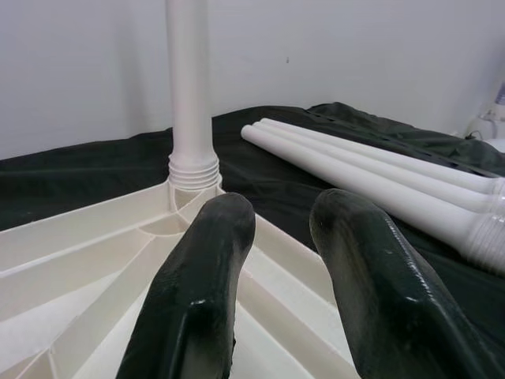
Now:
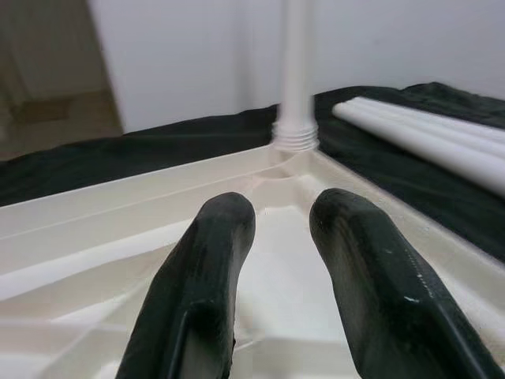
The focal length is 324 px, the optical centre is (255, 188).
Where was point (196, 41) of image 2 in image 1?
[67, 50]
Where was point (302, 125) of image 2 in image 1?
[201, 159]
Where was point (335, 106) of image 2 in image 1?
[244, 129]
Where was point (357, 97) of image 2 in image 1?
[264, 118]
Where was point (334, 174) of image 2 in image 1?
hidden
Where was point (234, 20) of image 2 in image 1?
[118, 27]
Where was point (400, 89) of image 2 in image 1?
[306, 109]
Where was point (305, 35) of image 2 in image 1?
[201, 51]
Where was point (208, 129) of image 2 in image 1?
[90, 160]
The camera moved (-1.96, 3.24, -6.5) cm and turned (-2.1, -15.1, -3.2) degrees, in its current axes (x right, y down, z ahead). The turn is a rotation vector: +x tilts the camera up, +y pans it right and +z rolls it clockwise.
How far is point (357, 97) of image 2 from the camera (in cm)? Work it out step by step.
Match in image 1: (264, 118)
Lens distortion: small
Without the rotation = (264, 118) rotated by (2.1, 15.1, 3.2) degrees = (357, 105)
Disparity in y = 105 - 97 = 8 px, too small to triangulate
Depth by eye: about 60.9 cm
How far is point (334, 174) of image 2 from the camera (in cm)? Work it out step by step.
Match in image 1: hidden, so can't triangulate
Depth by eye: about 34.1 cm
